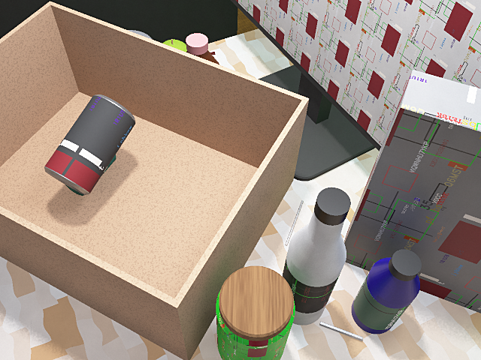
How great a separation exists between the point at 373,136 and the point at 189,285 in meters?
0.337

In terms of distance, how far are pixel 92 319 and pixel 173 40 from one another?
0.474m

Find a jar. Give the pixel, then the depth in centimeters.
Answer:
(254,315), 46.7 centimeters

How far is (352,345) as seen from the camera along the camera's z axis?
58.6 centimetres

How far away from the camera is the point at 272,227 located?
679mm

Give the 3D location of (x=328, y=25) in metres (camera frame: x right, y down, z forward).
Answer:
(0.114, -0.200, 0.631)

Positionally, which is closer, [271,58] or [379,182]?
[379,182]

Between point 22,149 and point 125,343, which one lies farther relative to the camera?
point 22,149

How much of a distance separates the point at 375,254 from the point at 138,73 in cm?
41.3

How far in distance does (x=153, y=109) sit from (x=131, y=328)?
335mm

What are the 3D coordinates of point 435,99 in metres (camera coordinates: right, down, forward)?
(0.170, -0.071, 0.426)

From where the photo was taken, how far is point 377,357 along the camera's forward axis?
0.578m

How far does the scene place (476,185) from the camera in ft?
1.487

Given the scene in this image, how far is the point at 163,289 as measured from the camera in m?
0.618

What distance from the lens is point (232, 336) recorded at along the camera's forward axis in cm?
47.3

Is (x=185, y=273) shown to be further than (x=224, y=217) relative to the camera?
No

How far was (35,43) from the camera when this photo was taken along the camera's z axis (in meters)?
0.691

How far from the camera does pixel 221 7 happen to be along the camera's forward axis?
1161mm
